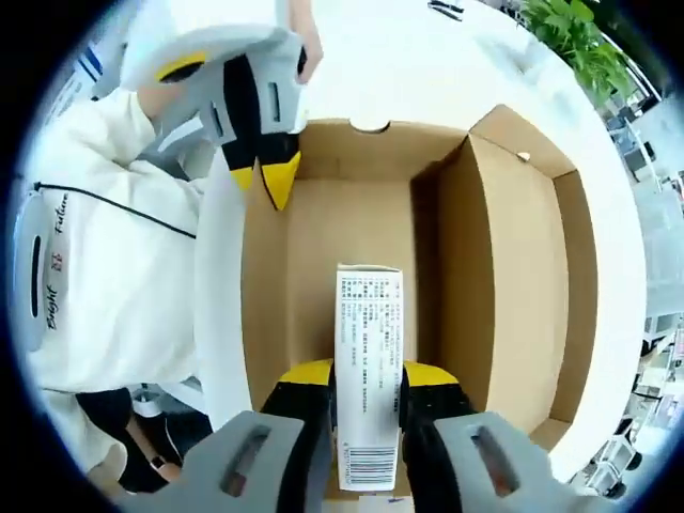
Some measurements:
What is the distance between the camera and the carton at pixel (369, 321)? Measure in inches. 3.4 inches.
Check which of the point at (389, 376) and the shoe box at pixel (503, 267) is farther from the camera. The shoe box at pixel (503, 267).
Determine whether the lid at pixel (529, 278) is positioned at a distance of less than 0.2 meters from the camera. Yes.
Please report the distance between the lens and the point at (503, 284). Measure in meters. 0.126 meters.
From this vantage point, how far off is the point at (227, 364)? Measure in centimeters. 19.1 centimeters.
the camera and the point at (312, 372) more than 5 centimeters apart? Yes.
